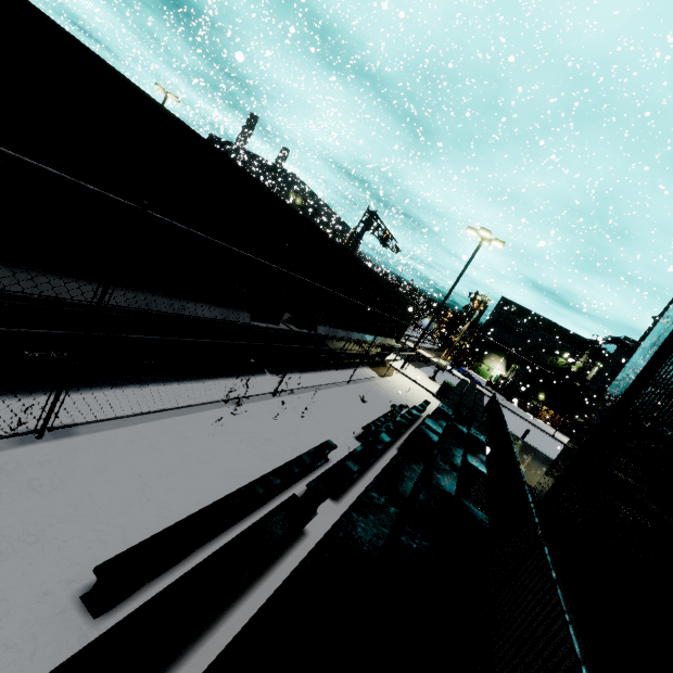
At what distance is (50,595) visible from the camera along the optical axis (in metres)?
2.97

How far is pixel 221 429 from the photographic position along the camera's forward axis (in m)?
6.47

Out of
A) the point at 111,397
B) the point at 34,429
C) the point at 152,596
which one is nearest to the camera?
the point at 152,596

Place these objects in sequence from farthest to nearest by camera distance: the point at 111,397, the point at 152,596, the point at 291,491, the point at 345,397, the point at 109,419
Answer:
the point at 345,397 → the point at 291,491 → the point at 111,397 → the point at 109,419 → the point at 152,596

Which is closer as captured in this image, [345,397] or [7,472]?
[7,472]

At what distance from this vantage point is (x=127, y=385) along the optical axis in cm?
582

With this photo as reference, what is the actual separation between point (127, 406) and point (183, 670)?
11.9 feet

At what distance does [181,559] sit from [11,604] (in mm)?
1425

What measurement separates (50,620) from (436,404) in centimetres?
1864

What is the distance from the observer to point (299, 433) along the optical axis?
7.93 m

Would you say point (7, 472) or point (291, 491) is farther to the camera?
point (291, 491)

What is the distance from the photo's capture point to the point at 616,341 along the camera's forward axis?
4509cm

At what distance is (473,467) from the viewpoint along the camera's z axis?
13.3 feet

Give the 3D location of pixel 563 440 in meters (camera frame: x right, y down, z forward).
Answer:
(25.07, 11.51, 38.65)

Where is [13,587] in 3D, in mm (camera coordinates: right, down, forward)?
(-2686, 2094, 2868)

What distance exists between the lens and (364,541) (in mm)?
1832

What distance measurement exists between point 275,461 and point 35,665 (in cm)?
404

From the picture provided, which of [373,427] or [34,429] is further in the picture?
[373,427]

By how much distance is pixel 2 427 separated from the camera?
399 cm

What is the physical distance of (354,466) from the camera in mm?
6381

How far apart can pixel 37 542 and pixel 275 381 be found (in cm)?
648

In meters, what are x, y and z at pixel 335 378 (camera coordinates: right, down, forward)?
(-0.03, 1.61, 13.18)

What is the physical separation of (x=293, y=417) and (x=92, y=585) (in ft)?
18.0
